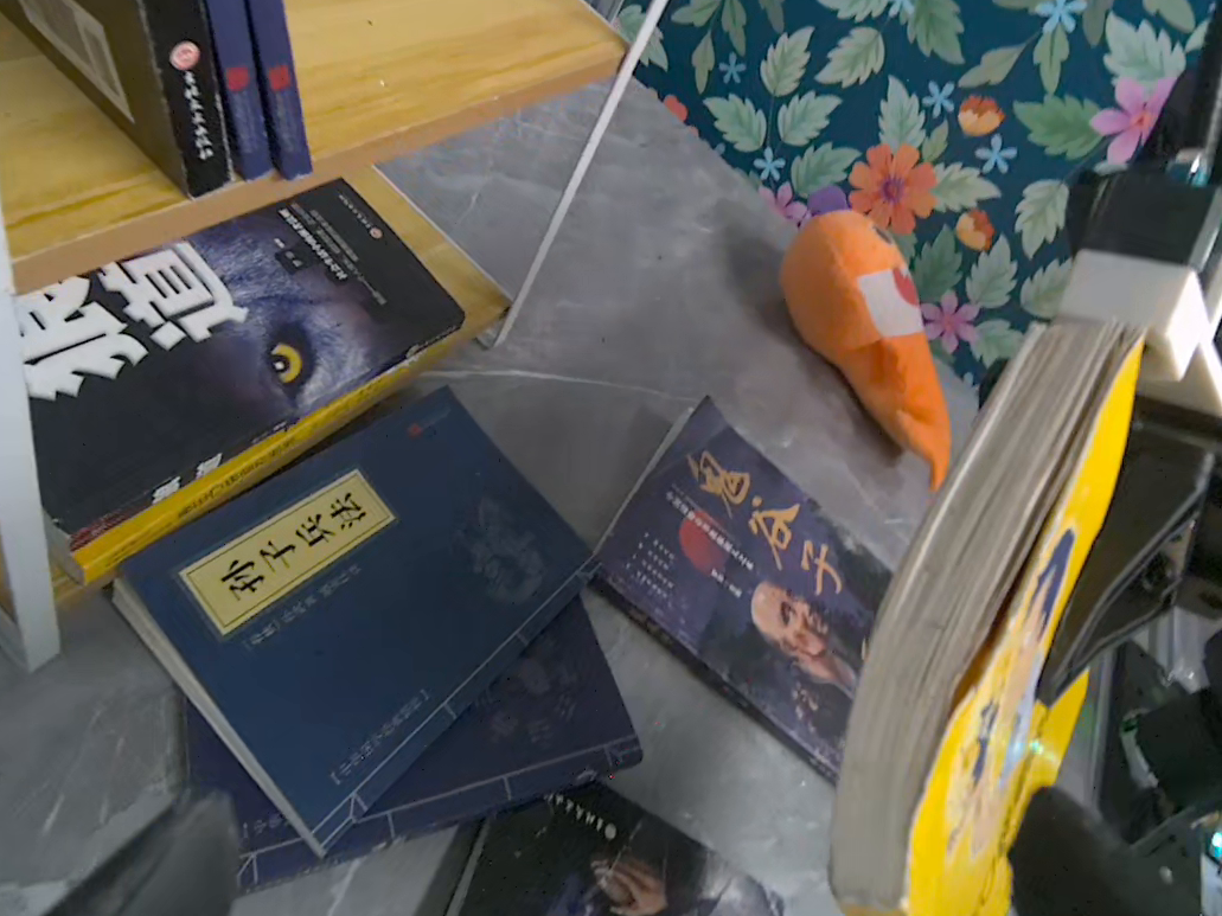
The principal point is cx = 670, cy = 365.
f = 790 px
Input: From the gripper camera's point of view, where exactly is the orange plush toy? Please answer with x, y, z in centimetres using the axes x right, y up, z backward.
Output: [17.4, 5.8, -61.9]
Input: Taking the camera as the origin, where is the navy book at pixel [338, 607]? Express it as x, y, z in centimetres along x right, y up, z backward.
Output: [-12.6, -9.2, -34.6]
